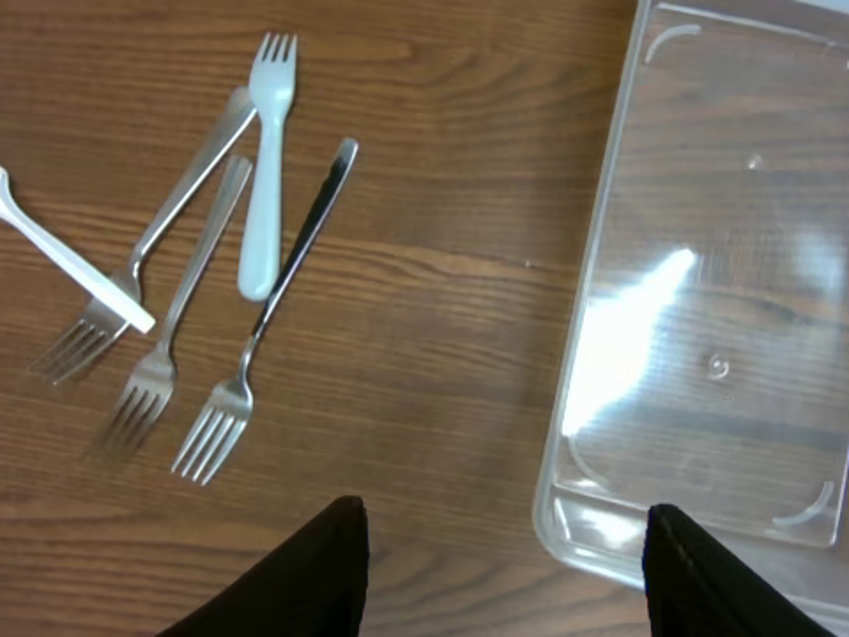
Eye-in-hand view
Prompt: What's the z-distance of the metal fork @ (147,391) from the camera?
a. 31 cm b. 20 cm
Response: a

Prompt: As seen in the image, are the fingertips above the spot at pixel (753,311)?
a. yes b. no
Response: b

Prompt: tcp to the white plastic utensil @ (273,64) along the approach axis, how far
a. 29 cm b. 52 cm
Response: a

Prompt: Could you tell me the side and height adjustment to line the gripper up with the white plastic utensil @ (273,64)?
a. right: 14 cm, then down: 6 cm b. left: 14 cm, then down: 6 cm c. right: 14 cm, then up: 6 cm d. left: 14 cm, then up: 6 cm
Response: d

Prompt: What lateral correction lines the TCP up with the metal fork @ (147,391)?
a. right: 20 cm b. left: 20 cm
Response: b

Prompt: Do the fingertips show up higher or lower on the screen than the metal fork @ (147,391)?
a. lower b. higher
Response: a

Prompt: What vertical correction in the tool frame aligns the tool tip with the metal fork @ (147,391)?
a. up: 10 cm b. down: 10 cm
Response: b

